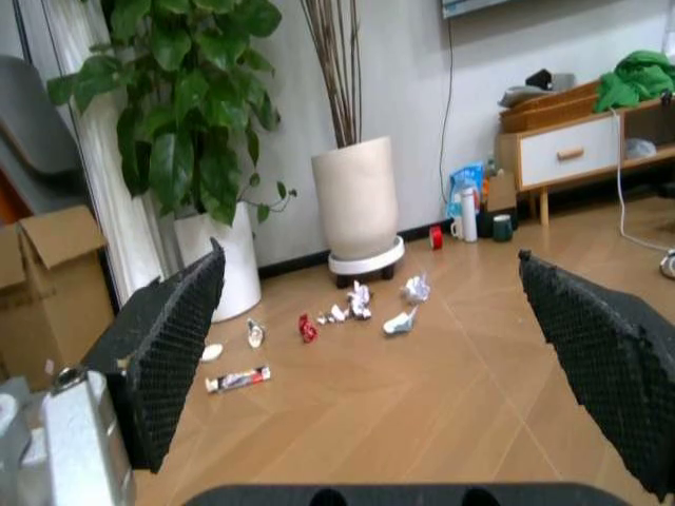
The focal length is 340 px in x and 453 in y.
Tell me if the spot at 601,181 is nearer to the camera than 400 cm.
yep
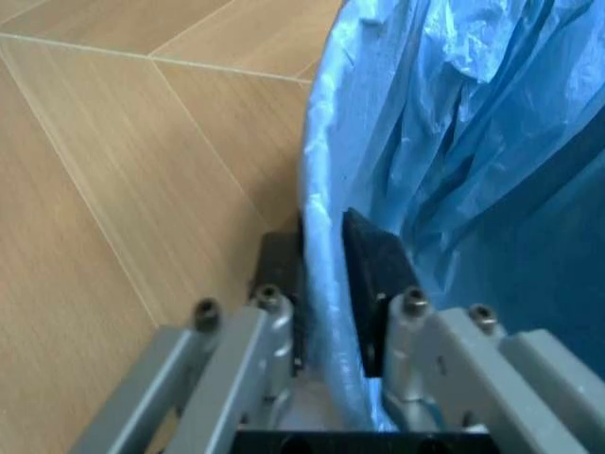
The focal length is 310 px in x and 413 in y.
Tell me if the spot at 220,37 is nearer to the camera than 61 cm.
yep
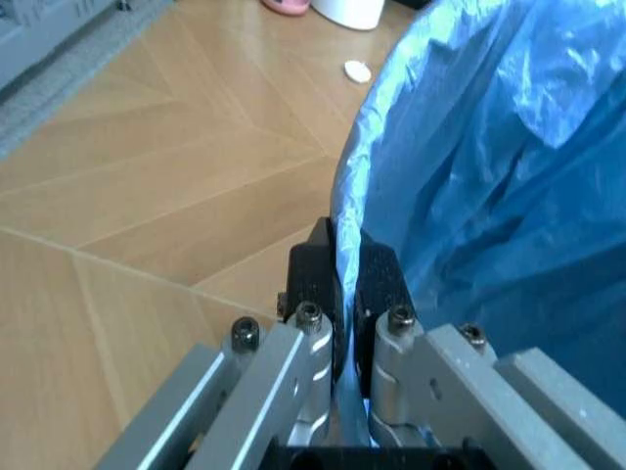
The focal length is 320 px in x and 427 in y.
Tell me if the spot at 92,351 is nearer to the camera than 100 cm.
yep
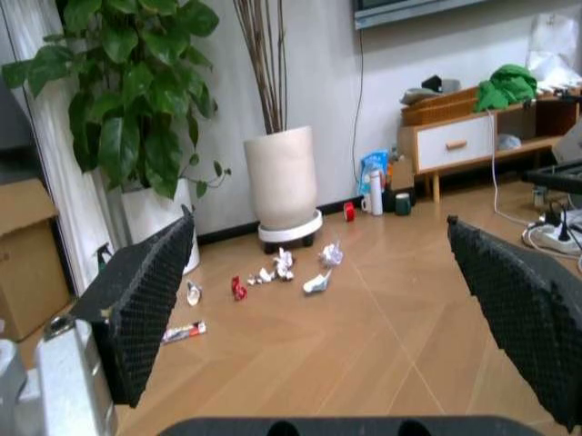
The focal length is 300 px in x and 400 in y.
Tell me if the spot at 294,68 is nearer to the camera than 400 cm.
yep
